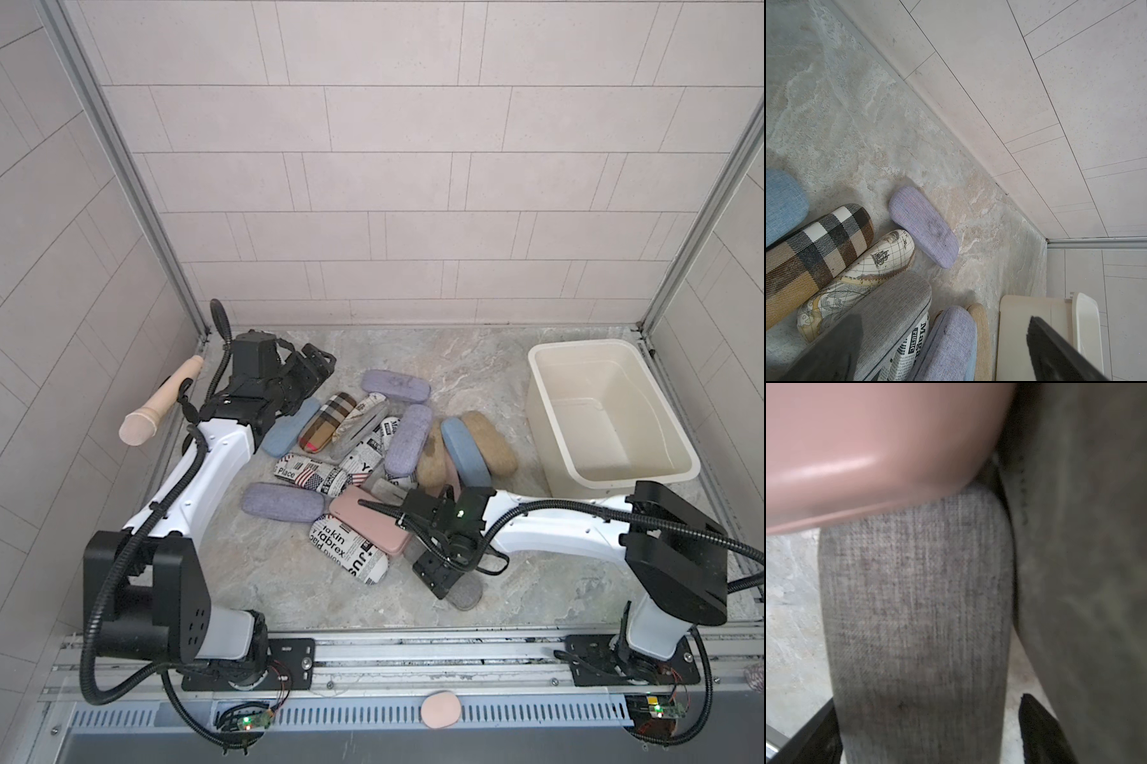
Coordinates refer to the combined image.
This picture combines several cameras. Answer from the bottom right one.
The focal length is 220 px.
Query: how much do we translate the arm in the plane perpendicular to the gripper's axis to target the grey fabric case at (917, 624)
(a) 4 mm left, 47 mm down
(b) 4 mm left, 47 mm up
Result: b
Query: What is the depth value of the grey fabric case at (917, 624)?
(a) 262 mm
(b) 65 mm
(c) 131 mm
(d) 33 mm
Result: b
